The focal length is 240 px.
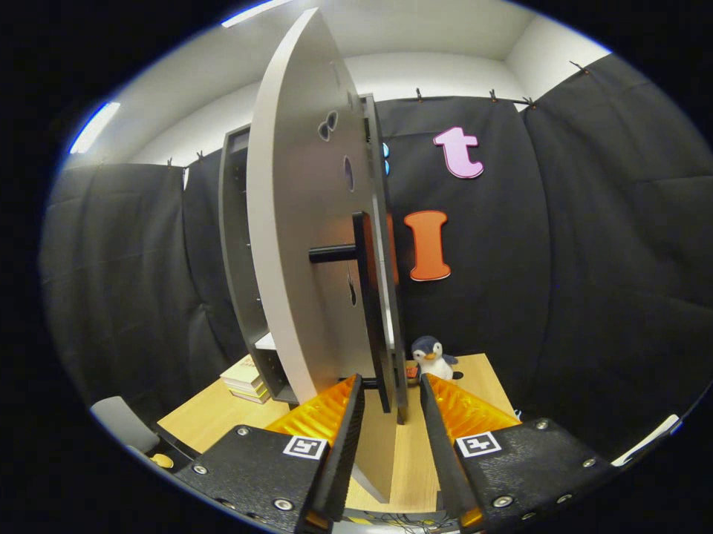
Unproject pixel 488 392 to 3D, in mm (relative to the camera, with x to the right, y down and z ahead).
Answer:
(378, 429, 549)

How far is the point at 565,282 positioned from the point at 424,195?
0.67 meters

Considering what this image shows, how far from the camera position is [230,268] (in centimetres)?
51.3

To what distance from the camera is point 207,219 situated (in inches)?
43.02

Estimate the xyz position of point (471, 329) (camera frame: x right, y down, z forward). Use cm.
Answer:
(43.6, 27.7, 83.1)

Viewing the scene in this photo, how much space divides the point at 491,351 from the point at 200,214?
1.59 metres

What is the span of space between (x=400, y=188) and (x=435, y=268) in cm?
36.1

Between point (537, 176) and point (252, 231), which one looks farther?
point (537, 176)

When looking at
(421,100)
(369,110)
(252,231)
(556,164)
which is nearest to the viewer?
(252,231)

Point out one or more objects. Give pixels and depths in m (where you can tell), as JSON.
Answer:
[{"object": "books", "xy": [244, 378], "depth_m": 0.669}, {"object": "wooden tabletop", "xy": [471, 374], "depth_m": 0.676}, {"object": "plush penguin", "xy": [432, 357], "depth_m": 0.663}, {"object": "shoe cabinet", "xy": [237, 245], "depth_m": 0.541}, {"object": "open door", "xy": [304, 222]}]

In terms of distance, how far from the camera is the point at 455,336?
852mm

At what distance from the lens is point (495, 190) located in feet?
2.44

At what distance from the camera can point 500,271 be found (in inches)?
30.50

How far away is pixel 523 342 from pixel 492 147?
35.52 inches

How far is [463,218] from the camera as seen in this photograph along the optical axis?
0.79 meters

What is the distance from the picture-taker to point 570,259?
63.8cm

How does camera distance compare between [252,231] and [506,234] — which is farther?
[506,234]

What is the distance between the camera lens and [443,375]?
654 millimetres
